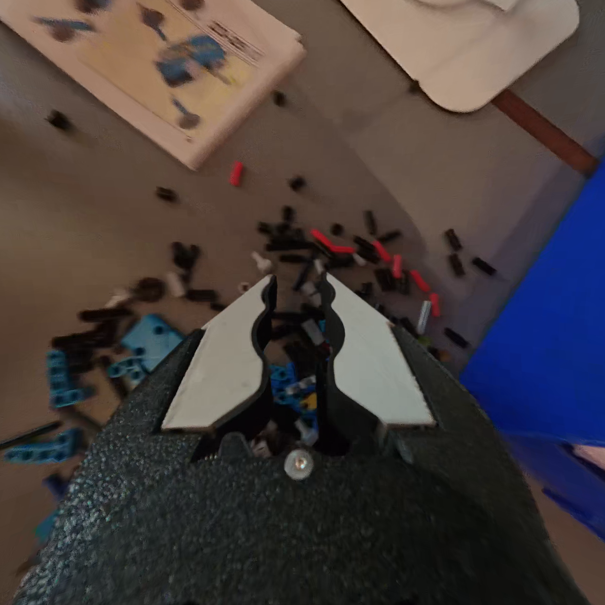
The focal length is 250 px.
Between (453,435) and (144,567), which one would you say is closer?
(144,567)

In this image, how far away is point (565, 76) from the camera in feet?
0.682

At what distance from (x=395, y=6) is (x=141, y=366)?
31.8 centimetres

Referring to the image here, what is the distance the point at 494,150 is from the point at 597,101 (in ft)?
0.350

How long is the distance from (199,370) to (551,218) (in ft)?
0.851

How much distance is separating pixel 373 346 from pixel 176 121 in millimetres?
194

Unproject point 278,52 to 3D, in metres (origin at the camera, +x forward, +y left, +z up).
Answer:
(0.185, 0.018, 0.182)

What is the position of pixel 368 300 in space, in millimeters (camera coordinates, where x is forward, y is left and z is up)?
(170, -44, 1)

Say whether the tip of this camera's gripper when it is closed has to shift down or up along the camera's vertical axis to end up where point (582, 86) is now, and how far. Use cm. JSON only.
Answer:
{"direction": "up", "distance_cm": 16.2}

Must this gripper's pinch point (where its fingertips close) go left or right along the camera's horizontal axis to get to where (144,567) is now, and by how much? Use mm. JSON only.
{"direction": "left", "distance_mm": 24}

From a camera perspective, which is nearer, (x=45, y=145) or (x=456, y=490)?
(x=456, y=490)

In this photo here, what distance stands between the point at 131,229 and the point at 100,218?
20 millimetres

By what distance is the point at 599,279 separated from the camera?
0.401 ft

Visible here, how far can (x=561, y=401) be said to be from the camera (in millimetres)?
97

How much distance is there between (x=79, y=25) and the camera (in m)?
0.165

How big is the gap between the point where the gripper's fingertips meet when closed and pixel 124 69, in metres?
0.186

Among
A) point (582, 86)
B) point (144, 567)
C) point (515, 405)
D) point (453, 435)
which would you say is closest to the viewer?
point (144, 567)

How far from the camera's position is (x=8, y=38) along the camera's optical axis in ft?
0.558

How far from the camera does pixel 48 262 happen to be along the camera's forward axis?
15.5 cm

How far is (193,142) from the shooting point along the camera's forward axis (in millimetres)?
170

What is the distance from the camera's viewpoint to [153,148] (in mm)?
170

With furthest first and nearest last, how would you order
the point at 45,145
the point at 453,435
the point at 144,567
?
the point at 45,145
the point at 453,435
the point at 144,567

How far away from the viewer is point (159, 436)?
0.198 ft

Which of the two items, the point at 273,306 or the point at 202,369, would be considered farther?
the point at 273,306

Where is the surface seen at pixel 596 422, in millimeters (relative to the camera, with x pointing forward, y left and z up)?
(82, -95, -39)

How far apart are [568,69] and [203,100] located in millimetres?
294

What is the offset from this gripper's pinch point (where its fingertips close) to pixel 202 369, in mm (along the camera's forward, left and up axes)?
(-75, 30, -36)
